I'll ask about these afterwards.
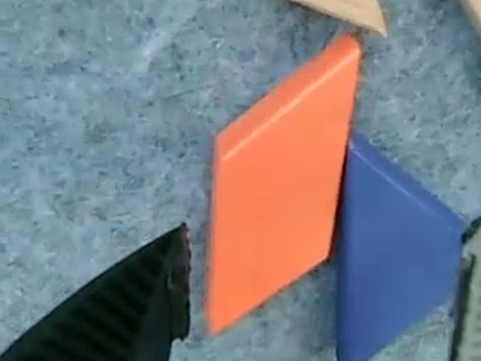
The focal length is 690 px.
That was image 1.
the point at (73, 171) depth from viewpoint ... 14.1 cm
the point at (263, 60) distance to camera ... 13.1 cm
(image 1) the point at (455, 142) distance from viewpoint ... 14.5 cm
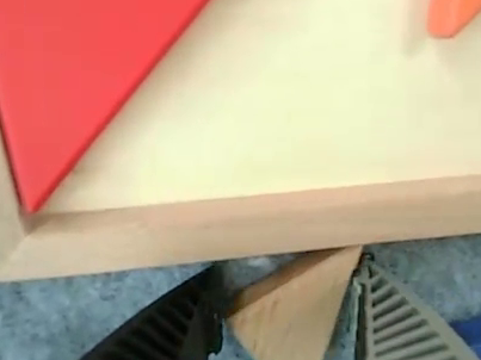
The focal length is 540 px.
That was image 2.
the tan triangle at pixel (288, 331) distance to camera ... 11.6 cm
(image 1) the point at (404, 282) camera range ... 15.3 cm
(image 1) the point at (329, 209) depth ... 13.9 cm
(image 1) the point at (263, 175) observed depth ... 13.4 cm
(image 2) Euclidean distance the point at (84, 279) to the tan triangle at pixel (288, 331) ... 4.5 cm
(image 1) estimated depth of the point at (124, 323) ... 10.3 cm
